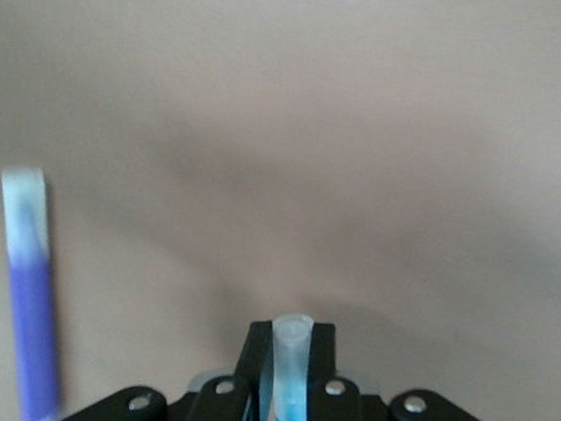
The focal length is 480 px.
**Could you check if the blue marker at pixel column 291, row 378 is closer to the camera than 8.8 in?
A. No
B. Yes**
B

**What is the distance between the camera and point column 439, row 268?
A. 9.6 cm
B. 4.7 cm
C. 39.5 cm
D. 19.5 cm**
D

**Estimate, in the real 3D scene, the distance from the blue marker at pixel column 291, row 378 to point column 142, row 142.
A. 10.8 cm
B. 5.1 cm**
A

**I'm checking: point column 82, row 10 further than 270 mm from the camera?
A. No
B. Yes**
A

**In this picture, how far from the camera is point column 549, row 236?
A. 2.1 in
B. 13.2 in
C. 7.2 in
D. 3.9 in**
C

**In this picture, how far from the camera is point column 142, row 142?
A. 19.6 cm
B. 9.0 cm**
A

